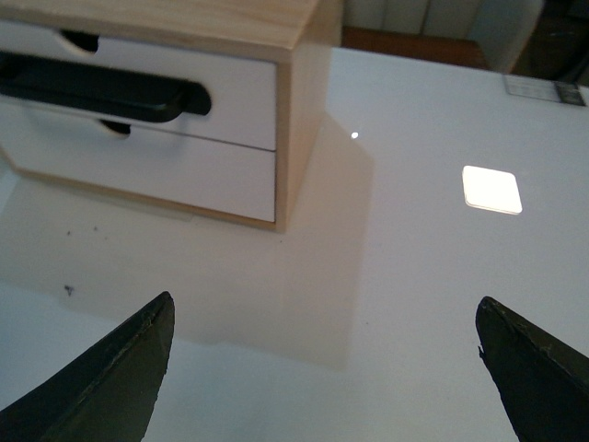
- In which direction and by how much should the end effector translate sideways to align with the handle located at (125, 94)? I need it in metres. Answer in a sentence.
- Centering the tool tip on the handle located at (125, 94) calls for a sideways translation of 0.139 m left.
- How far does the hand have to reach forward to get level with the handle located at (125, 94)? I need it in metres. Answer in a sentence.
- The forward offset of the handle located at (125, 94) from the gripper's fingertips along the gripper's axis is 0.216 m.
- In the wrist image, what vertical offset does the handle located at (125, 94) have from the end effector's pointing axis? I need it in metres. Answer in a sentence.
- In the gripper's frame, the handle located at (125, 94) sits relative to its pointing line, up or down, at 0.017 m up.
